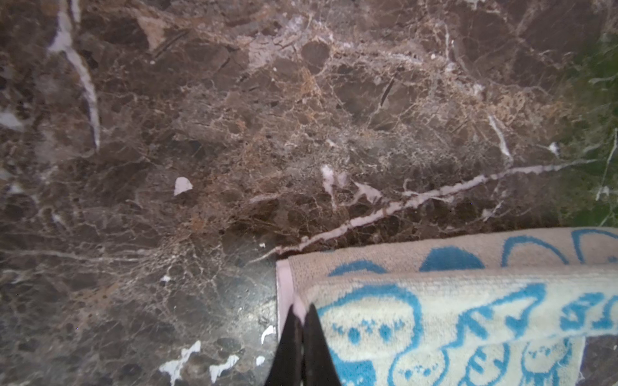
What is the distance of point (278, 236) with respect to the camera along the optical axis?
5.28 inches

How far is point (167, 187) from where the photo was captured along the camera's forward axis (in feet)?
0.384

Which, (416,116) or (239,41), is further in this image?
(416,116)

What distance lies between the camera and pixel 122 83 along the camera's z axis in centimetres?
10.7

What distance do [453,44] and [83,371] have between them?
0.291m

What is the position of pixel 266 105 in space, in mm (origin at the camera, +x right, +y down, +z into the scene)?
(-25, -47, 123)

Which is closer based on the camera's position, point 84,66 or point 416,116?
point 84,66

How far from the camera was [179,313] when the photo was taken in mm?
127

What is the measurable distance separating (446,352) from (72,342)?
0.206m

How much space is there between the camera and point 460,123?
0.152 m

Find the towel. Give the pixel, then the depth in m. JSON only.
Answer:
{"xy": [434, 301], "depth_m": 0.107}

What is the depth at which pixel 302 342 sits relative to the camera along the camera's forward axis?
0.072 metres

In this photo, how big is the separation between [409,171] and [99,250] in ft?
0.619

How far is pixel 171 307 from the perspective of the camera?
0.411ft

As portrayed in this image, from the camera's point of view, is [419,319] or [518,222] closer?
[419,319]

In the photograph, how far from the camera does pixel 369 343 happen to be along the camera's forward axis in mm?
104

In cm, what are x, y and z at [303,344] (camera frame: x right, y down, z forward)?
(-0.2, 4.6, 7.1)

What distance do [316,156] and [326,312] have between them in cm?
7.9
